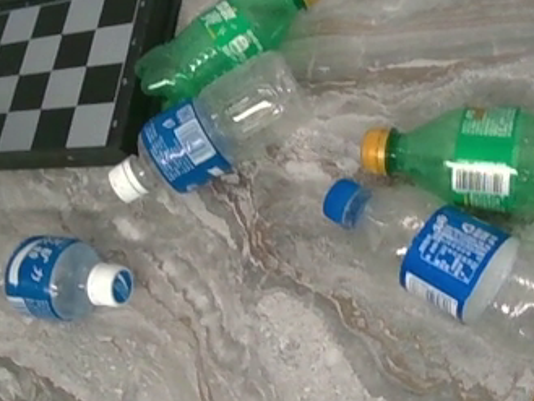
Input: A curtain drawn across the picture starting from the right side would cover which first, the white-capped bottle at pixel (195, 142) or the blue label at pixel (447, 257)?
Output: The blue label
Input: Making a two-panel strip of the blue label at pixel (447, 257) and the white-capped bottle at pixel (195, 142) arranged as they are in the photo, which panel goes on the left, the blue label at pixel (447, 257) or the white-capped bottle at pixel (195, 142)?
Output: The white-capped bottle
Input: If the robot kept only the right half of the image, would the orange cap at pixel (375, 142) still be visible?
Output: Yes
